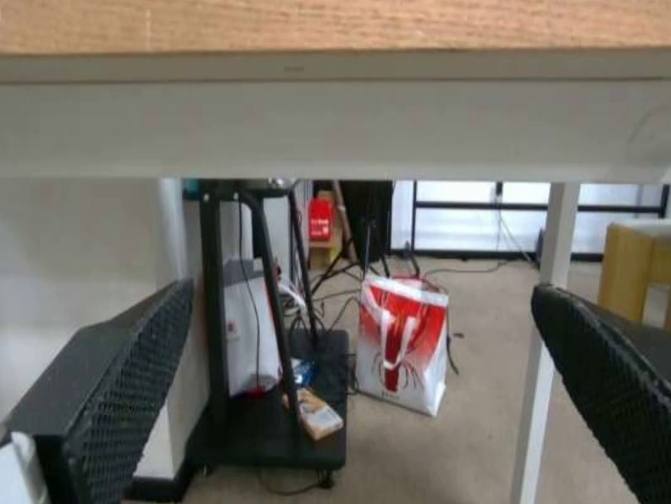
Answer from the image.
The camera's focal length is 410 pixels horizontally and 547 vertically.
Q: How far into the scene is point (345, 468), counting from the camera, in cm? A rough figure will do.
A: 113
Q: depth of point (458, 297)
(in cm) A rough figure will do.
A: 232
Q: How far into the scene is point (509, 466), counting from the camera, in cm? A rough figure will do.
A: 115
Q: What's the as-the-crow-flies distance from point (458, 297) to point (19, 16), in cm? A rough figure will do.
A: 231
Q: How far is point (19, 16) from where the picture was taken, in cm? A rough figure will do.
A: 17
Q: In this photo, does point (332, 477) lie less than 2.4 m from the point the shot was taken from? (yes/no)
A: yes
